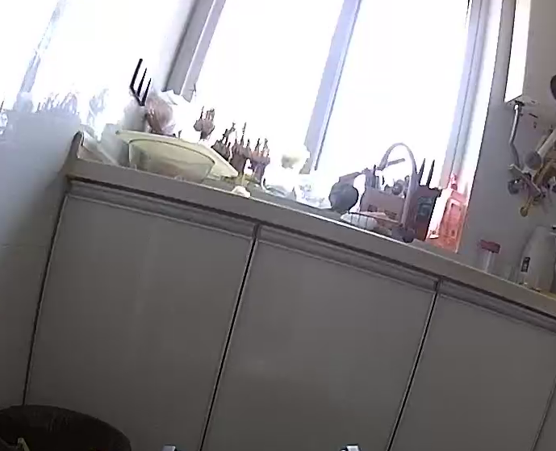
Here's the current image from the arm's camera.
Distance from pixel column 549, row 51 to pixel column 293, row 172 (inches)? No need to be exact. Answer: 41 in
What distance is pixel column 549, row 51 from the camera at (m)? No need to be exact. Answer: 1.55 m
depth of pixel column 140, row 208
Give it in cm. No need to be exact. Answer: 96 cm
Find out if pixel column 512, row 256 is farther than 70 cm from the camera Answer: yep
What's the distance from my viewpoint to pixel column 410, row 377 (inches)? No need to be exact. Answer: 40 in
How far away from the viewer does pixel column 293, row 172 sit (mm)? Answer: 1645 mm
